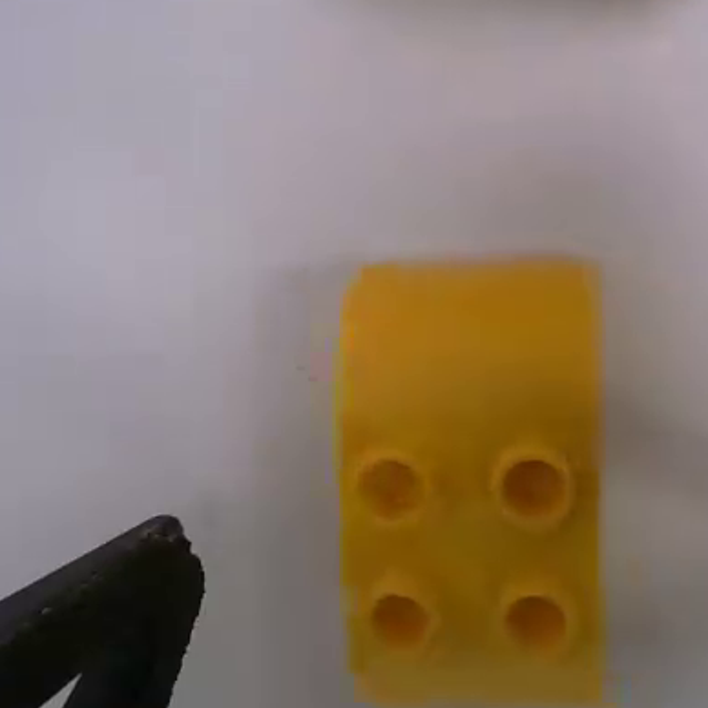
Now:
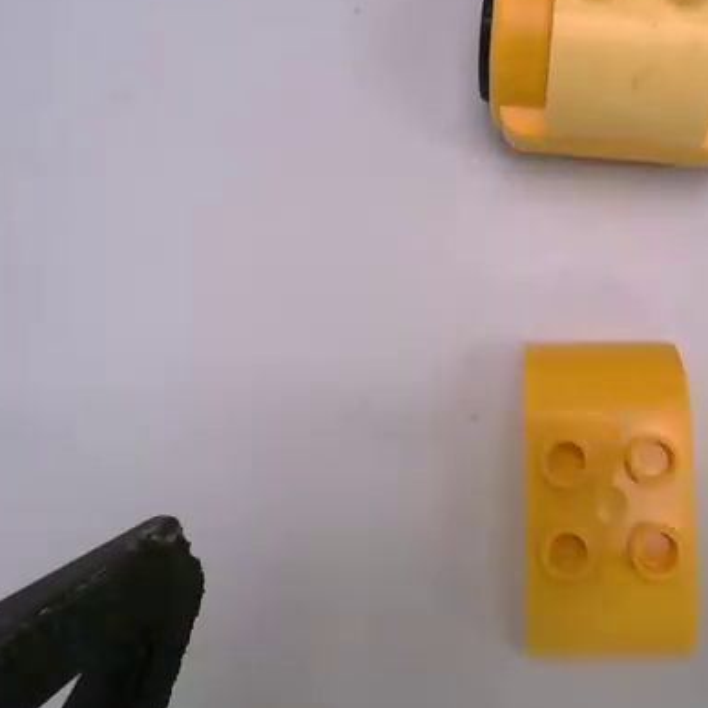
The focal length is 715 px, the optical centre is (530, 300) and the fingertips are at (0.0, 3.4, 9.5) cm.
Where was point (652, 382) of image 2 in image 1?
[538, 346]
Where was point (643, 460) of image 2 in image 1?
[519, 476]
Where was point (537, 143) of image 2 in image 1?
out of view
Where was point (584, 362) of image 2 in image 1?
[441, 309]
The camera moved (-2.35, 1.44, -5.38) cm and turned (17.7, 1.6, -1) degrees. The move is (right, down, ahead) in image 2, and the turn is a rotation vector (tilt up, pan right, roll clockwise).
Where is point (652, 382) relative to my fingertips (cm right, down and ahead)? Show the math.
Same point in image 1: (538, 346)
Lens distortion: small
Without the rotation = (538, 346) rotated by (-17.7, -1.6, 1) degrees = (515, 580)
Parallax in y = 580 - 382 = 198 px
Pixels from centre = 580 - 300 = 280 px
Depth = (focal length · move down - pixels from centre · move ahead) / parallax = (715 · 1.44 - 280 · (-5.38)) / 198 = (1029.6 - (-1506.4)) / 198 = 2536 / 198 = 12.8 cm
Right of the camera = (x - centre x) · depth / focal length = (652 - 530) · 12.8 / 715 = 2.2 cm
Down from the camera = (y - centre y) · depth / focal length = (382 - 300) · 12.8 / 715 = 1.5 cm
Offset = (right, down, depth) - fingertips = (2.2, 1.5, 12.8) - (0.0, 3.4, 9.5) = (2.2, -1.9, 3.3) cm
If I closed now, would that point be between the fingertips? no
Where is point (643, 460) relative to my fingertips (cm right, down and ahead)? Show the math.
Same point in image 1: (519, 476)
Lens distortion: small
Without the rotation = (519, 476) rotated by (-17.7, -1.6, 1) degrees = (490, 739)
Parallax in y = 739 - 460 = 279 px
Pixels from centre = 739 - 300 = 439 px
Depth = (focal length · move down - pixels from centre · move ahead) / parallax = (715 · 1.44 - 439 · (-5.38)) / 279 = (1029.6 - (-2361.82)) / 279 = 3391.42 / 279 = 12.2 cm
Right of the camera = (x - centre x) · depth / focal length = (643 - 530) · 12.2 / 715 = 1.9 cm
Down from the camera = (y - centre y) · depth / focal length = (460 - 300) · 12.2 / 715 = 2.7 cm
Offset = (right, down, depth) - fingertips = (1.9, 2.7, 12.2) - (0.0, 3.4, 9.5) = (1.9, -0.7, 2.7) cm
If I closed now, would that point be between the fingertips? no
